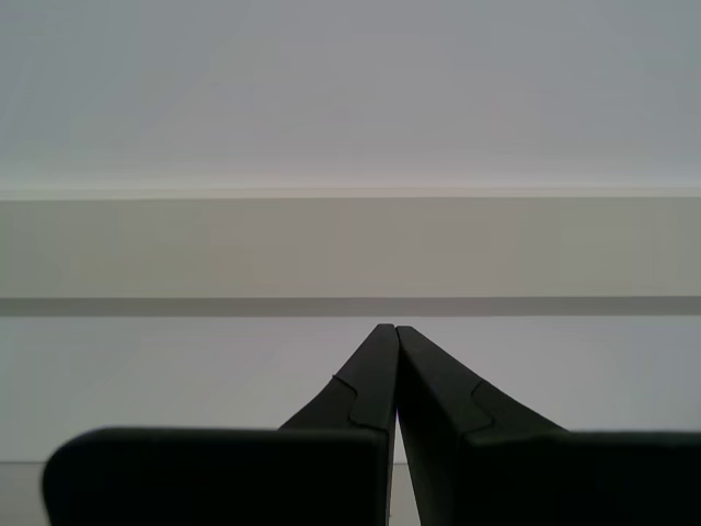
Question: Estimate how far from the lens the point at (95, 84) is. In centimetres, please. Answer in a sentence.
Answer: From the lens, the point at (95, 84) is about 36.6 centimeters away.

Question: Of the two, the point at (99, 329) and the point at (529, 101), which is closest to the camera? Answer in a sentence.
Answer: Looking at the point at (99, 329) and the point at (529, 101), the camera sits closer to the point at (529, 101).

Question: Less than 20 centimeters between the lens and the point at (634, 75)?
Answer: No.

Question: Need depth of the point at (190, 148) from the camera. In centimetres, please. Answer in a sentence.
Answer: The scene depth at the point at (190, 148) is 38.2 centimeters.

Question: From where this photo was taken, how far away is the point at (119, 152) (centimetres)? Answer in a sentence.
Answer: Relative to the camera, the point at (119, 152) sits at a depth of 38.5 centimeters.

